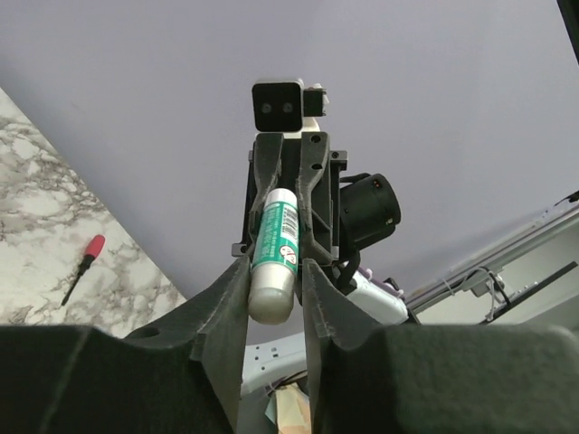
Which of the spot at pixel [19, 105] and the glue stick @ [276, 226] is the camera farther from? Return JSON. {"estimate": "spot at pixel [19, 105]"}
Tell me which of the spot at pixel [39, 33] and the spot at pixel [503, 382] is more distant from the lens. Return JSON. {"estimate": "spot at pixel [39, 33]"}
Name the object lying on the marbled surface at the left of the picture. It is a screwdriver with a red and black handle.
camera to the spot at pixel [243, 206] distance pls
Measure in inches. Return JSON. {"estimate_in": 30.8}
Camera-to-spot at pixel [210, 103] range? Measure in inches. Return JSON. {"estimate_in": 28.1}
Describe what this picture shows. A wrist camera view shows a white and green glue stick between the dark fingers in the foreground and another black robotic gripper, with a red and black screwdriver on a marbled surface to the left.
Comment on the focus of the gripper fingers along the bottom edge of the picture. The fingers along the bottom edge look blurry and out of focus.
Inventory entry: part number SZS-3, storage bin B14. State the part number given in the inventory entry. SZS-3
